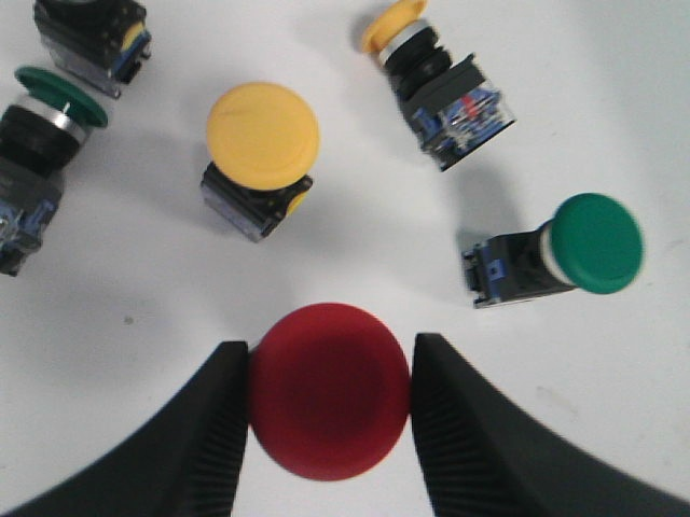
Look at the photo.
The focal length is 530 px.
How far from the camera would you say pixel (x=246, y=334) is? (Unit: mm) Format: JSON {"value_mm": 239}
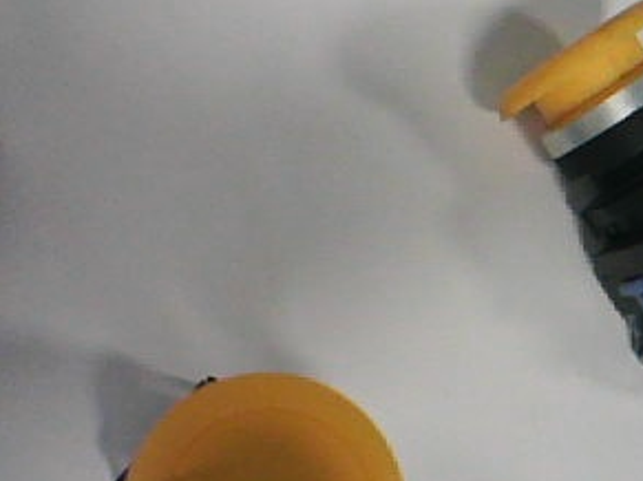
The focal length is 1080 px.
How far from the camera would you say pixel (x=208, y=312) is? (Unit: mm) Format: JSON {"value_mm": 225}
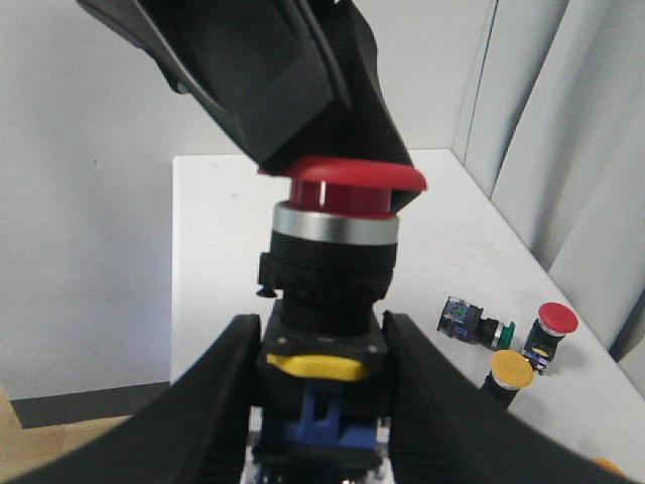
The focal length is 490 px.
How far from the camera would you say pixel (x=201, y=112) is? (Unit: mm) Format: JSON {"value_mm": 747}
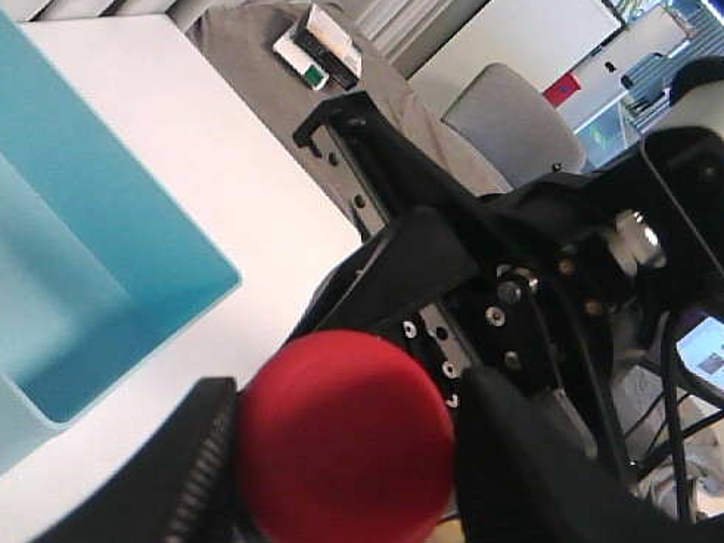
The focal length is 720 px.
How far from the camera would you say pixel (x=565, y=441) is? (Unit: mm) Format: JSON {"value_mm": 92}
